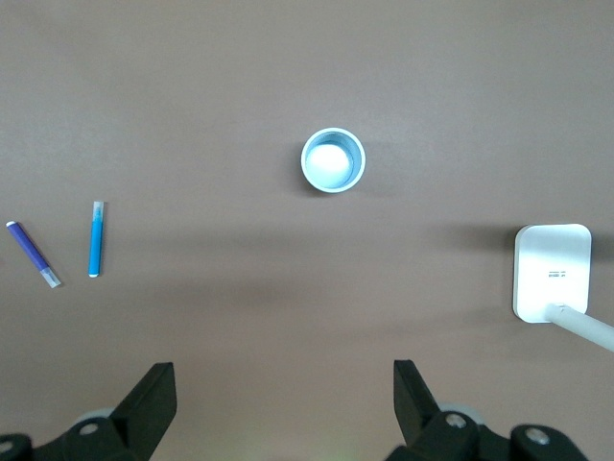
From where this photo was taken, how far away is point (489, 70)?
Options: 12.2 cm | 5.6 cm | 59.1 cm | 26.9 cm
59.1 cm

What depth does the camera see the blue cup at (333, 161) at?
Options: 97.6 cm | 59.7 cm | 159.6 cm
59.7 cm

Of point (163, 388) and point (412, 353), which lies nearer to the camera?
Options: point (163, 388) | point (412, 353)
point (163, 388)

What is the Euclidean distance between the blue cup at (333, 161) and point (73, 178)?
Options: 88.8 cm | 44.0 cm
44.0 cm

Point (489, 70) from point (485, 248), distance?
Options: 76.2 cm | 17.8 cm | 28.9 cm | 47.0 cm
28.9 cm

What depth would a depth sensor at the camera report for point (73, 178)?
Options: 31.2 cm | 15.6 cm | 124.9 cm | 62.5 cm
62.5 cm

